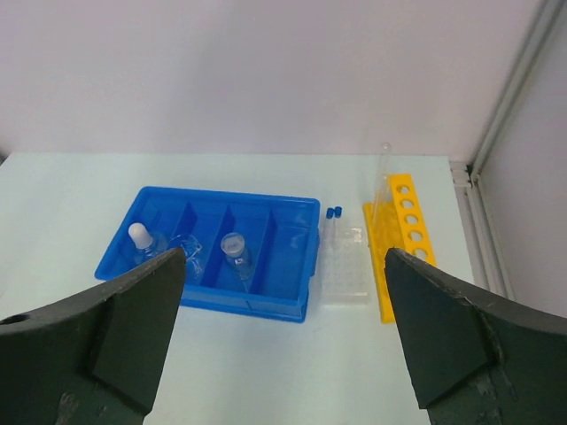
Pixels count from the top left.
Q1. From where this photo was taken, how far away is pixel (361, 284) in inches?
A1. 23.0

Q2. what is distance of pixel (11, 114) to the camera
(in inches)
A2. 31.2

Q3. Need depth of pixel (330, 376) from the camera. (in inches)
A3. 19.9

